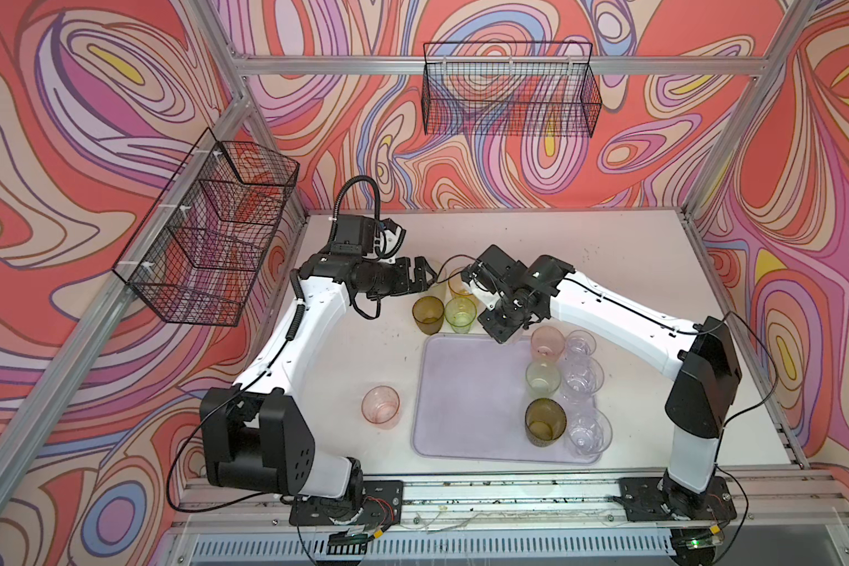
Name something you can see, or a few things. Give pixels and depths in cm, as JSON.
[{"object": "large clear cup", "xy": [590, 432], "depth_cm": 82.3}, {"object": "pink cup back row", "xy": [547, 342], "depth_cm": 92.3}, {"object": "pale green textured cup", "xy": [542, 378], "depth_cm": 89.5}, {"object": "brown olive textured cup", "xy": [544, 420], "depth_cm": 83.4}, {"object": "small clear cup", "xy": [583, 342], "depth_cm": 90.8}, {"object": "pink cup near tray", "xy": [381, 405], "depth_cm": 86.2}]
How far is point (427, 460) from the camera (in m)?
0.80
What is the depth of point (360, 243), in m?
0.66
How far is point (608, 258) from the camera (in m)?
1.12
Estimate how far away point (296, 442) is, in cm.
43.9
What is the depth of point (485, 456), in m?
0.81
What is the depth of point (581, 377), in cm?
89.9
